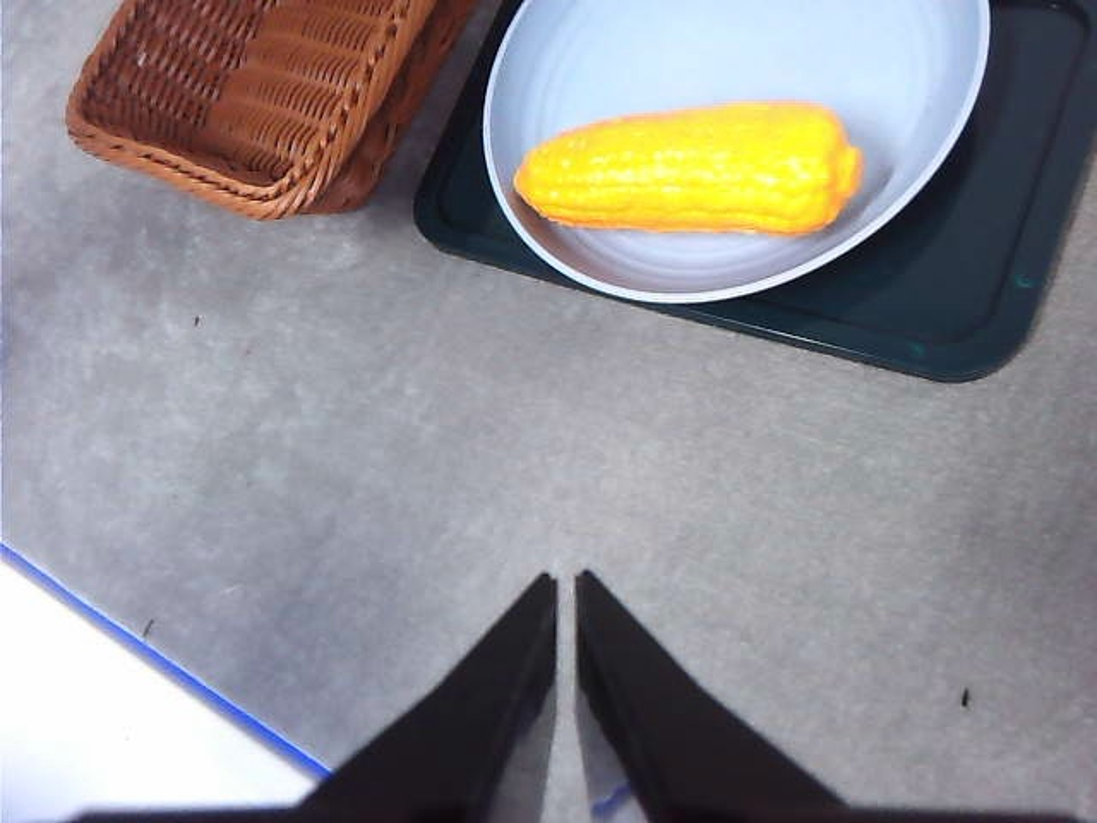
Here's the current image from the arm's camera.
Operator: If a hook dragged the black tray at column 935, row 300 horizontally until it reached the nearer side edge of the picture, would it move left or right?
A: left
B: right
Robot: B
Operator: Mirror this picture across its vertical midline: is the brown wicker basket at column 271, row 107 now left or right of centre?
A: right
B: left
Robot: A
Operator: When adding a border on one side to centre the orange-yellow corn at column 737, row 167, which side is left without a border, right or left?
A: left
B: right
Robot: A
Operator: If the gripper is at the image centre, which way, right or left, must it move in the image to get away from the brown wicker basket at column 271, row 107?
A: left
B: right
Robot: B
